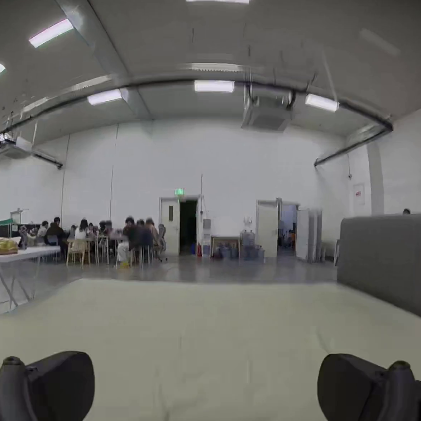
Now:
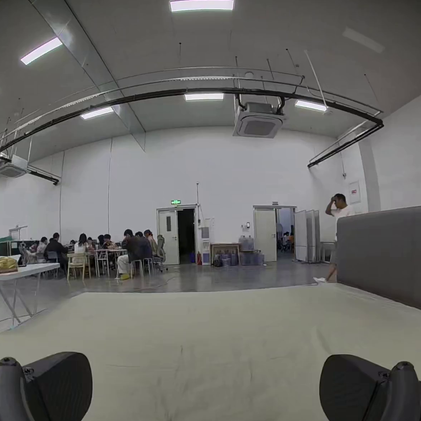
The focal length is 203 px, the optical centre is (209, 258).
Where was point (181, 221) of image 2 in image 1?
[183, 212]
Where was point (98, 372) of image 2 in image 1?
[96, 361]
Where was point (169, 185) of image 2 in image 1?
[173, 174]
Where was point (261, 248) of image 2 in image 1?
[261, 243]
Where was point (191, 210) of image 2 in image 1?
[194, 201]
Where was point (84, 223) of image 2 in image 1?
[86, 208]
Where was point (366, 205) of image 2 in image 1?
[370, 208]
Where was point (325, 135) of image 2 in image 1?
[334, 134]
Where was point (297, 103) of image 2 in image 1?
[308, 100]
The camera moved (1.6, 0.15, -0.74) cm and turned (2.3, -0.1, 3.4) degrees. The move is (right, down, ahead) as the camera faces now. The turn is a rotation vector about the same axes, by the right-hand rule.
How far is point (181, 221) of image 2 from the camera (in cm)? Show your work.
In image 1: (183, 212)
Lens distortion: small
Without the rotation = (183, 212) rotated by (-2.3, 0.1, -3.4) degrees = (181, 222)
Parallax in y = 222 - 221 = 1 px, too small to triangulate
Depth ≈ 775.1 cm
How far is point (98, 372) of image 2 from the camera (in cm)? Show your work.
In image 1: (96, 361)
Lens distortion: too large to triangulate
Depth ≈ 45.6 cm
